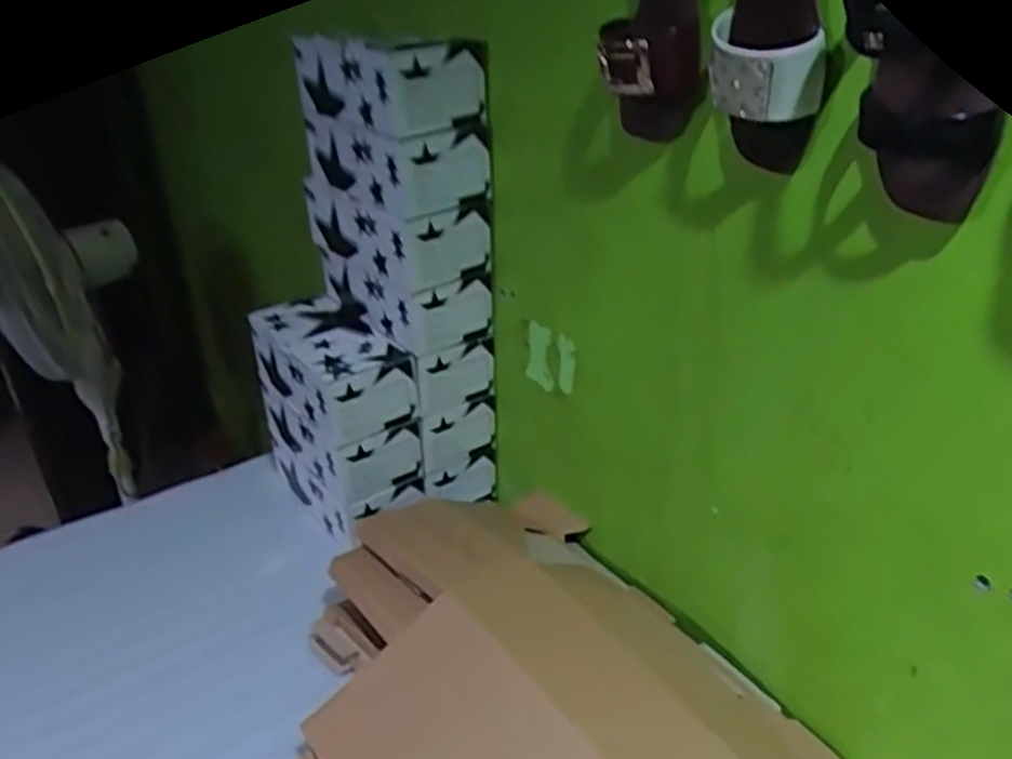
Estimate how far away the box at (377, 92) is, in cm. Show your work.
Edges: (297, 81), (486, 87)
Real size ≈ 22.3 cm
Size in pixels = √((486 − 297)² + (87 − 81)²) = 189 px
Focal length ≈ 810 px
Distance = focal length × real size ÷ size in pixels = 810 × 22.3 ÷ 189 = 95.6 cm
